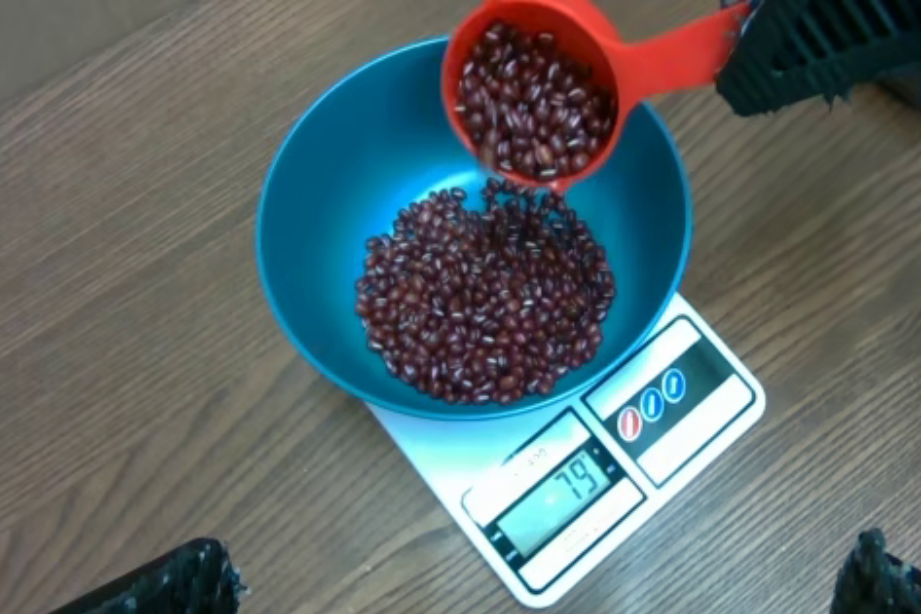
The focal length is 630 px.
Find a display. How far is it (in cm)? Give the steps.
Position in the image: (573, 486)
Edges: (511, 539), (597, 466)
Span in pixels = sqrt((597 - 511)^2 + (539 - 466)^2) = 113 px
True span: about 5.1 cm
Distance from the camera = focal length * true span / span in pixels = 630 * 5.1 / 113 = 28.4 cm
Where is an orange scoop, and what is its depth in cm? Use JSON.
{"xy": [664, 65], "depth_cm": 19.0}
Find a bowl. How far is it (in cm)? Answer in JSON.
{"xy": [370, 153], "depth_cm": 29.1}
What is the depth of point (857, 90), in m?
0.379
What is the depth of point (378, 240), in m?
0.303
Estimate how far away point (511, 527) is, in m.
0.287
